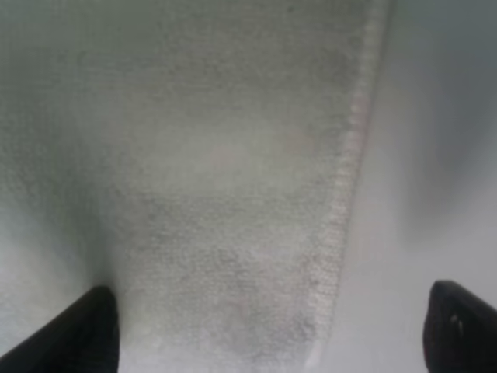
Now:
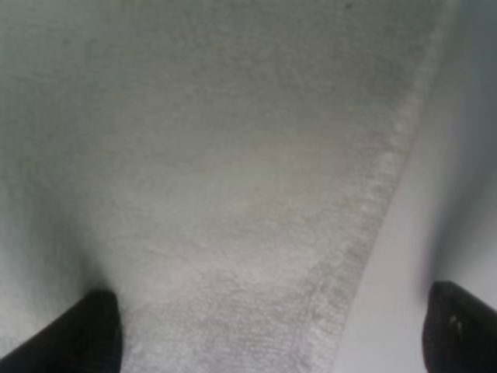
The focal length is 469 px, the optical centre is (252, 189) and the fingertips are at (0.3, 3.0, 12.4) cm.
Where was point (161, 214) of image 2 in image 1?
[161, 198]
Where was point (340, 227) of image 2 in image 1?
[319, 202]
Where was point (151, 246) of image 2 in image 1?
[155, 229]
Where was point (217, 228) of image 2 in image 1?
[211, 207]
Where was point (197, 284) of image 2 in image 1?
[203, 264]
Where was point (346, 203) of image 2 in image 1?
[321, 180]
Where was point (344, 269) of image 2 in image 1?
[330, 238]
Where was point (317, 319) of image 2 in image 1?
[314, 285]
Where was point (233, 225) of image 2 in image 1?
[224, 205]
